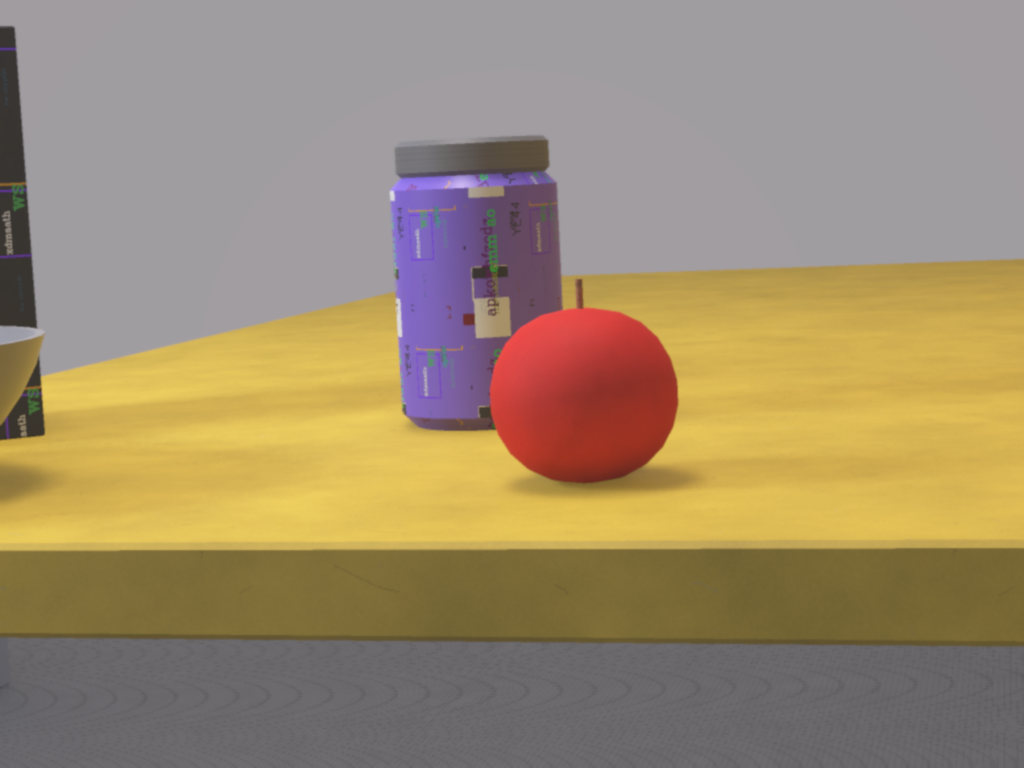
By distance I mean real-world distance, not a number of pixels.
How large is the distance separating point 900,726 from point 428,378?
2.652m

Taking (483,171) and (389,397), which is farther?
(389,397)

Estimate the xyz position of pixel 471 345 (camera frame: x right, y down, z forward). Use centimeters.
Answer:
(-1.7, -1.6, 82.9)

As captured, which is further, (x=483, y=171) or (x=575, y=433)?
(x=483, y=171)

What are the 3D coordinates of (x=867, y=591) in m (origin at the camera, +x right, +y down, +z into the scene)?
(0.099, 0.058, 0.561)

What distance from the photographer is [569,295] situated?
1.682 meters

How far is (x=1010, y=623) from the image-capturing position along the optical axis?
55.3cm

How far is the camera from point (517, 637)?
0.588 meters

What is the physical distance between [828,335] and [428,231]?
43.0 centimetres

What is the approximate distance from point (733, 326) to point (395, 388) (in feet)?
1.119

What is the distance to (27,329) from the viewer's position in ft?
2.550

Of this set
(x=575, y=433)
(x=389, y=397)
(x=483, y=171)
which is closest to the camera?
(x=575, y=433)

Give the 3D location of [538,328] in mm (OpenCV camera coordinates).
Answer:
(9, -18, 672)

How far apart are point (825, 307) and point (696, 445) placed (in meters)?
0.671

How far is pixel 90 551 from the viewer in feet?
2.024

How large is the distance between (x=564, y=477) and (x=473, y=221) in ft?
0.593

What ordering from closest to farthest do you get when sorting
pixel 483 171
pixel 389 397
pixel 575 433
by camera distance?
pixel 575 433, pixel 483 171, pixel 389 397

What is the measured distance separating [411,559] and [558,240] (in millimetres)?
288

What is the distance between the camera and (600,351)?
65.9 centimetres

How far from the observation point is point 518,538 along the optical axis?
0.590m

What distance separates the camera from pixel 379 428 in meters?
0.862

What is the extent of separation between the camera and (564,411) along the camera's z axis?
25.86 inches

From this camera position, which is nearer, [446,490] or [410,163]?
[446,490]
